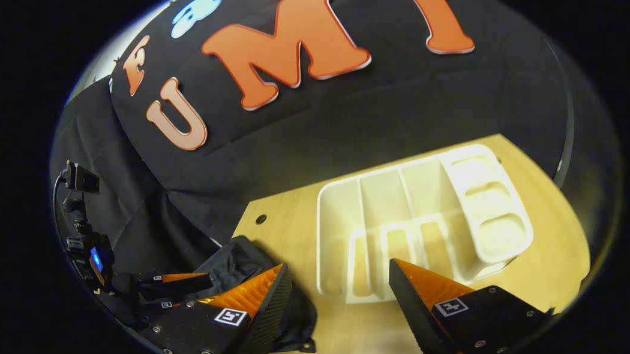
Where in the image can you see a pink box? Pink box not found
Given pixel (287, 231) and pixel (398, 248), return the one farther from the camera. Pixel (287, 231)
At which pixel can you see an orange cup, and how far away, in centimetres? Orange cup not visible
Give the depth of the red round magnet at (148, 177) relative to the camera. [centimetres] Not in this picture
